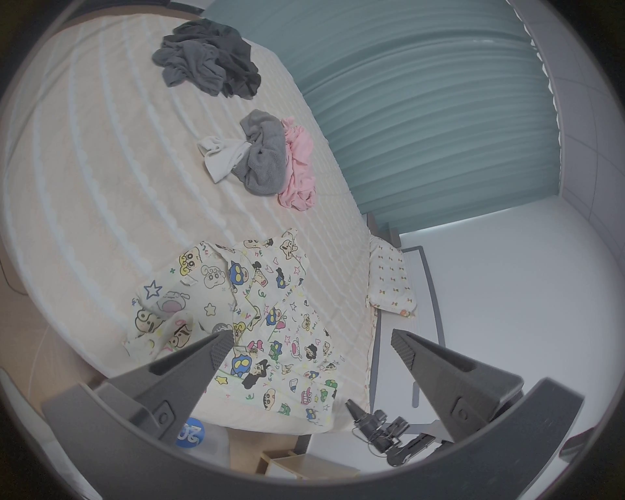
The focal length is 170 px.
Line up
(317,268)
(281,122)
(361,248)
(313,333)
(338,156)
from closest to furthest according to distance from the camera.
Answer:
(281,122) < (313,333) < (317,268) < (361,248) < (338,156)

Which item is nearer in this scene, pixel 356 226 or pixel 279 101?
pixel 279 101

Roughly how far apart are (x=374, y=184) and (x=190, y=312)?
1.669 meters

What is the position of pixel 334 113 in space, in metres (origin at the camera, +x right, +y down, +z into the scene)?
(0.192, -1.144, 1.170)

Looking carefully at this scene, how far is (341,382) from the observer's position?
554 mm

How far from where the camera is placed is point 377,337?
1047mm

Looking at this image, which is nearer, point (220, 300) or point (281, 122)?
point (220, 300)

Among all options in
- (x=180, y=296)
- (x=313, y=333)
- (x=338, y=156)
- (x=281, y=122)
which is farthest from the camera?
(x=338, y=156)

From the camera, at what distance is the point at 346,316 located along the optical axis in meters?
0.700

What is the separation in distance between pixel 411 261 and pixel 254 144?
59.68 inches

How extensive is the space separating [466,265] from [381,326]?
86.5 centimetres

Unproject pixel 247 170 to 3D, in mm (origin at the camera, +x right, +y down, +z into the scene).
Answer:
(-148, -183, 355)

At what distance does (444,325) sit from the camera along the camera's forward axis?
87.3cm

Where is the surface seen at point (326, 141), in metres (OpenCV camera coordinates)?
(0.110, -0.774, 1.080)

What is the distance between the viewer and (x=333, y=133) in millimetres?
1286

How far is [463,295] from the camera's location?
0.933 m

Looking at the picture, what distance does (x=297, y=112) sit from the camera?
757mm

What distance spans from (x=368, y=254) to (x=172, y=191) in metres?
1.214

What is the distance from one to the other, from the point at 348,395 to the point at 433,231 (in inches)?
66.47

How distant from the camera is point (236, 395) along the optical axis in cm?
22.8

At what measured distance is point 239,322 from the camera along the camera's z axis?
0.936 feet

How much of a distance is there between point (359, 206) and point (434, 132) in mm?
1002

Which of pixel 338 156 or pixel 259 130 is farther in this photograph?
pixel 338 156
